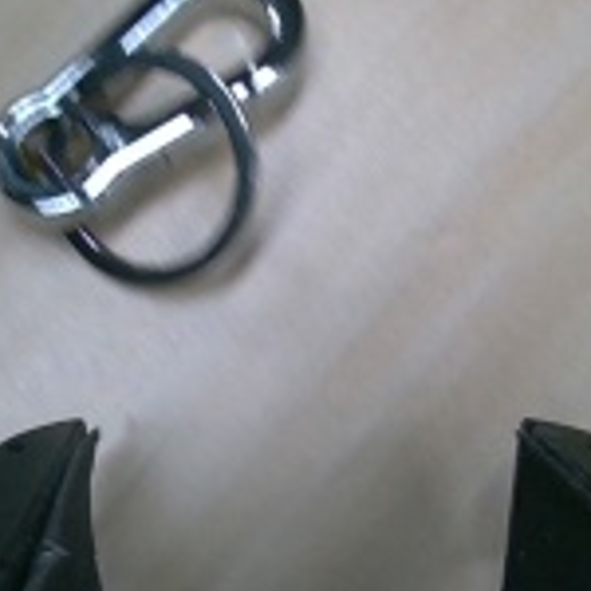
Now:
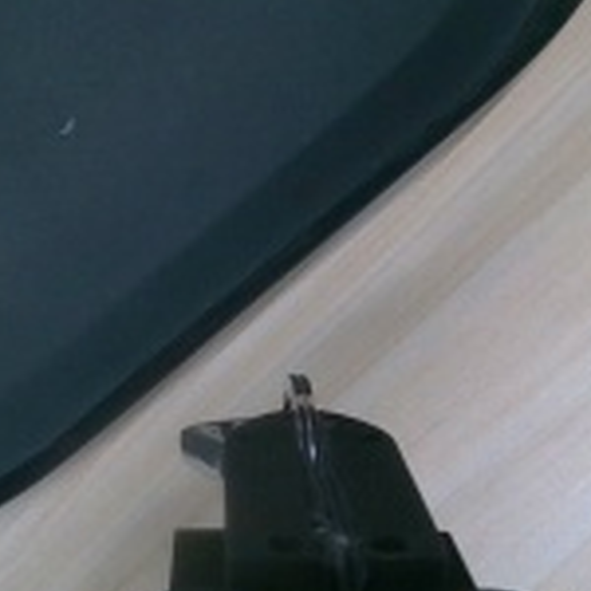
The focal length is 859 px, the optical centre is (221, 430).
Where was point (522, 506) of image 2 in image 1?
out of view
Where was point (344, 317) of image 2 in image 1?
out of view
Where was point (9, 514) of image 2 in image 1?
out of view
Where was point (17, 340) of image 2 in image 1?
out of view
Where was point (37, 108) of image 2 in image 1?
out of view
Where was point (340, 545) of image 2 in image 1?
on the gripper
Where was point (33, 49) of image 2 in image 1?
out of view
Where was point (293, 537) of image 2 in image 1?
on the gripper
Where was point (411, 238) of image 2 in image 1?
out of view
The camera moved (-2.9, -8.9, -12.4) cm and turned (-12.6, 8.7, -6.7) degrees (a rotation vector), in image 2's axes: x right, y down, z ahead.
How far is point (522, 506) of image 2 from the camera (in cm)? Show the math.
Same point in image 1: out of view, so can't triangulate
Estimated depth: about 24.5 cm
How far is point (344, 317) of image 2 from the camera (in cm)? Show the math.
Same point in image 1: out of view, so can't triangulate
Estimated depth: about 22.8 cm
